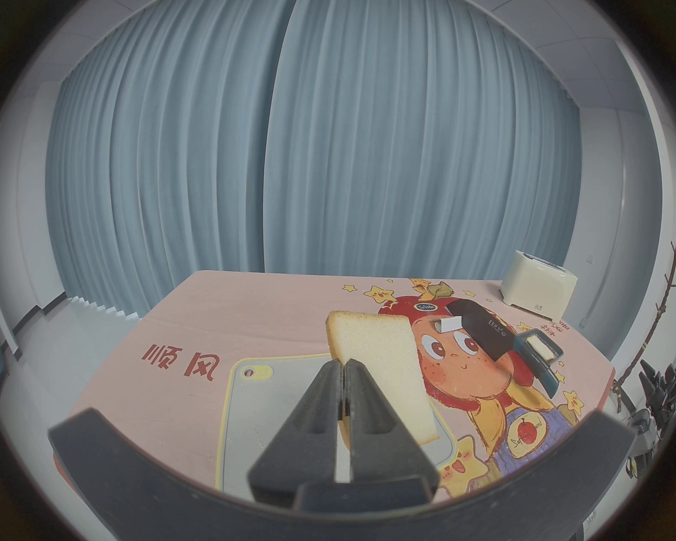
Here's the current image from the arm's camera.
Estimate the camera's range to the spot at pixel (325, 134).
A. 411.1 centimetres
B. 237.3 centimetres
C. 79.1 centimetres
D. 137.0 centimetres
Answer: C
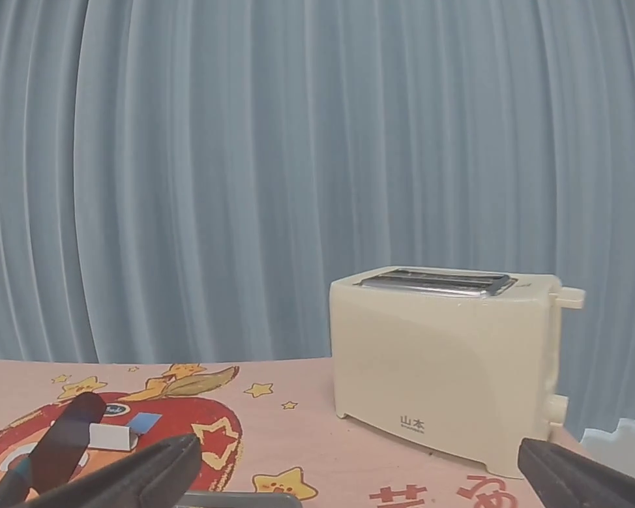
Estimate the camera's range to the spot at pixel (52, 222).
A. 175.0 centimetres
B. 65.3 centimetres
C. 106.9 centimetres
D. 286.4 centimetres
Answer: C
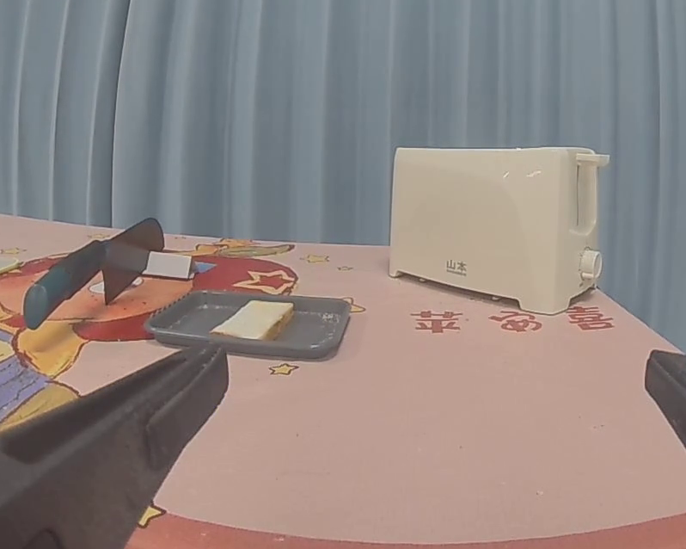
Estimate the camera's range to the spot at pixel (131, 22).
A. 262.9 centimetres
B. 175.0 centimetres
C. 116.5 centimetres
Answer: C
